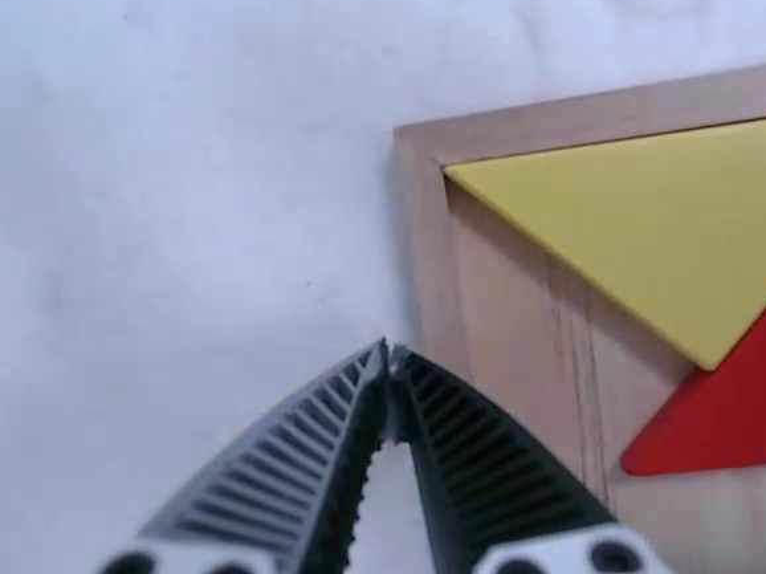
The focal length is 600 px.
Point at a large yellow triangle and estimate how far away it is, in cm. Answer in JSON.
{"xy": [691, 226], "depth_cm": 11.8}
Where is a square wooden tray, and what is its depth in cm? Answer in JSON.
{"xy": [513, 321], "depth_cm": 12.5}
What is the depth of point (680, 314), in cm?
12.0
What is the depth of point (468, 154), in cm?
12.1
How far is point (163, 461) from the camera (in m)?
0.143
